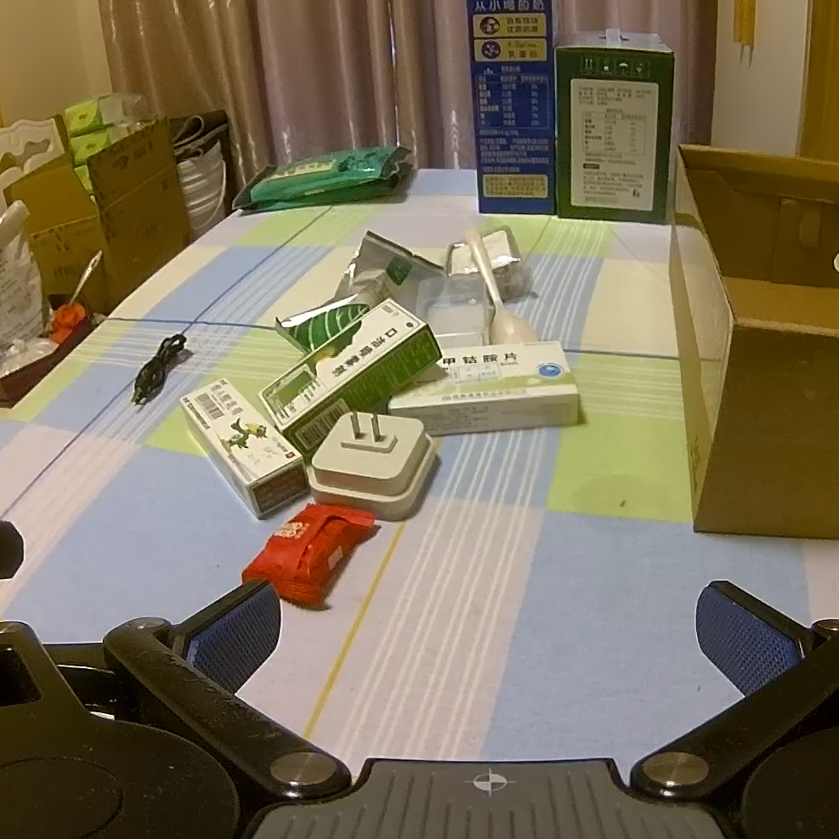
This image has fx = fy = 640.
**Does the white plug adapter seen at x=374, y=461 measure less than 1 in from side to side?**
No.

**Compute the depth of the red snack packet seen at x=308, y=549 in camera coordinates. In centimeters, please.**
Roughly 31.1 cm.

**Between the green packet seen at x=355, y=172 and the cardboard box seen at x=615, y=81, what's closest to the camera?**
The cardboard box.

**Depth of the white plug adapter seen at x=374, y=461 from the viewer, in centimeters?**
Roughly 35.2 cm.

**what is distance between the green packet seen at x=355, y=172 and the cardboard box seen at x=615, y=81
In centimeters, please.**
Roughly 34.3 cm.

